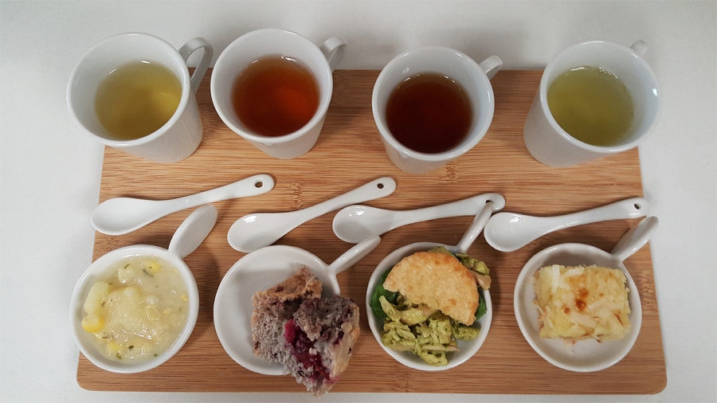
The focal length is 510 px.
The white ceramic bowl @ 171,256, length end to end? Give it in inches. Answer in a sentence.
The estimate for the length of the white ceramic bowl @ 171,256 is 5.1 in.
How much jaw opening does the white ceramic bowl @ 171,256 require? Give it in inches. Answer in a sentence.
The white ceramic bowl @ 171,256 has a width of 3.0 in.
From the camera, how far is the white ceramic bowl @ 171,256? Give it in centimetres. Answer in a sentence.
The white ceramic bowl @ 171,256 has a depth from the camera of 33.4 cm.
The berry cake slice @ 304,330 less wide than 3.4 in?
Yes.
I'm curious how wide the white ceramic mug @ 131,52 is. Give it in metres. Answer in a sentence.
The white ceramic mug @ 131,52 measures 0.076 m across.
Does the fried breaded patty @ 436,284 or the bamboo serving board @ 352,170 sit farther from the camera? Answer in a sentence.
Checking the fried breaded patty @ 436,284 against the bamboo serving board @ 352,170, the farther from the camera turns out to be the bamboo serving board.
